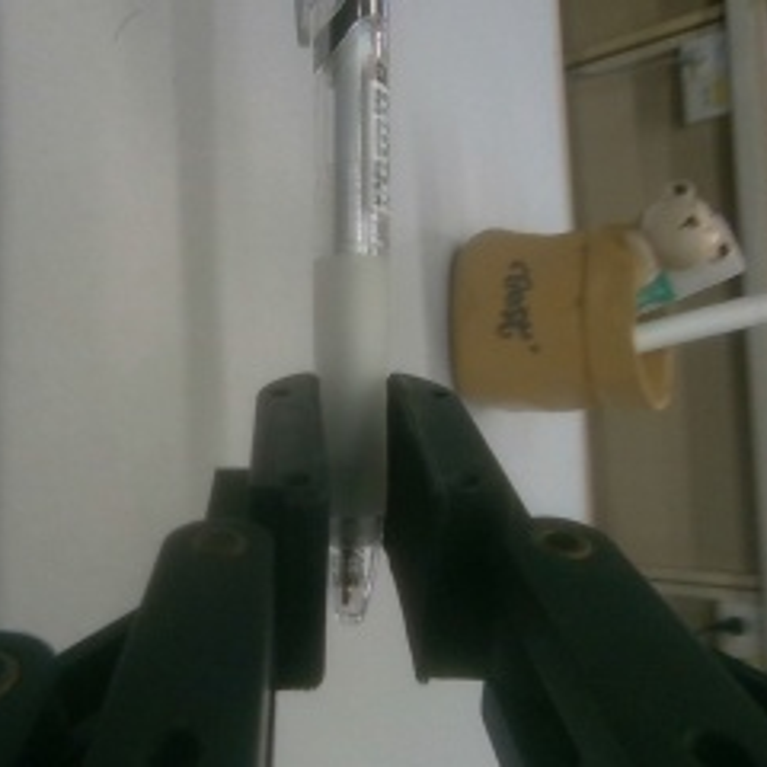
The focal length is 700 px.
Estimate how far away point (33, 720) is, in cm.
4.9
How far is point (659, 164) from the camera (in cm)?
152.6
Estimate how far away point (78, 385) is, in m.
0.152
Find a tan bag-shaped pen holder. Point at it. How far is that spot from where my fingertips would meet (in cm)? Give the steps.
Where the fingertips would meet: at (344, 437), depth ≈ 11.2 cm
Tan bag-shaped pen holder: at (541, 289), depth ≈ 27.7 cm
Forward = object depth - fingertip depth = 27.7 - 11.2 = 16.5 cm
Right of the fingertips ≈ 9.2 cm
Down from the fingertips ≈ -4.7 cm
Total distance = sqrt(forward^2 + right^2 + down^2) = sqrt(16.5^2 + 9.2^2 + (-4.7)^2) = 19.5 cm
